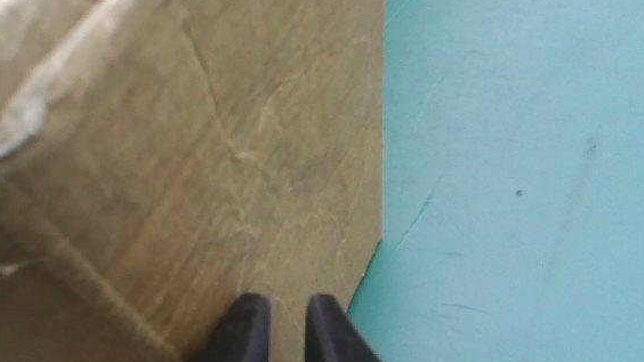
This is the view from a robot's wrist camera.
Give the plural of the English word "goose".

It's "geese".

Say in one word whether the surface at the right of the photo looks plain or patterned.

Plain

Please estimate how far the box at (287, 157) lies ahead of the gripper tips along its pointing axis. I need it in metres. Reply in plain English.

0.012 m.

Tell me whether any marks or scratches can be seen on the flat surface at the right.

Yes, a few marks.

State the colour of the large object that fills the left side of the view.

The large object on the left is brown.

